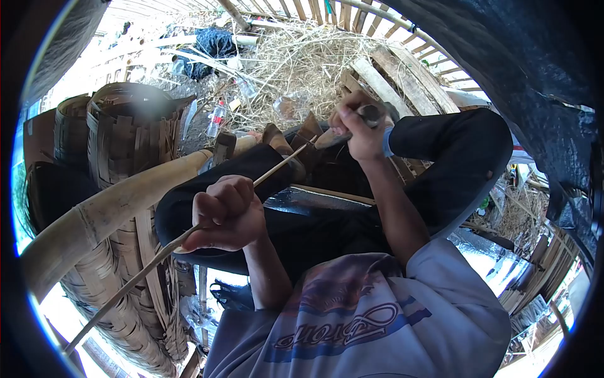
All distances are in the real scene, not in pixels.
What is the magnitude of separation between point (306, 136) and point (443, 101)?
2.088 feet

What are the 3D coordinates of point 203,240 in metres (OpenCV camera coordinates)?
(-0.094, 0.048, 0.147)

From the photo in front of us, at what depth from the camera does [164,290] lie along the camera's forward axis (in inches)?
21.15

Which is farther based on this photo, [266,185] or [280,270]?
[266,185]

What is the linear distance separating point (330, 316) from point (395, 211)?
194 millimetres

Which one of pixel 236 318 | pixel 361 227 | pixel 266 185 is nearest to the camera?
pixel 236 318

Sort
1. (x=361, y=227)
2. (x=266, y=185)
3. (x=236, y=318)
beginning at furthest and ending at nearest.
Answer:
(x=266, y=185), (x=361, y=227), (x=236, y=318)

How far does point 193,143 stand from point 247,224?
3.847 feet

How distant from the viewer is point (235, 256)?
264 mm

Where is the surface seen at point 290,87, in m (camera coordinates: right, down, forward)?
(-0.100, -0.519, 0.924)

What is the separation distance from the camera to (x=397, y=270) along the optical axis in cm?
33.1

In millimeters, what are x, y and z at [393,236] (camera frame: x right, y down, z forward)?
(152, 91, 317)

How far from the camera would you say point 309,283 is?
0.942 ft

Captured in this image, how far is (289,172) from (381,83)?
1.690 ft

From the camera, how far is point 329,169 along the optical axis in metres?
0.79

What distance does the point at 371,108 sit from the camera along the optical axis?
0.21 m

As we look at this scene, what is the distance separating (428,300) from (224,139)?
59.5 centimetres

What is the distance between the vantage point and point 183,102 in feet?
1.67

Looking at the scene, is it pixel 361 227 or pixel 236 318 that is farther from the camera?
pixel 361 227

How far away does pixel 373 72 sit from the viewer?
64.7 cm

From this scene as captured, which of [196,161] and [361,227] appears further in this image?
[196,161]

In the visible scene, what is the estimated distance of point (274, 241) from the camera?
363mm

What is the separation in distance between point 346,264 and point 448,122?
344 mm
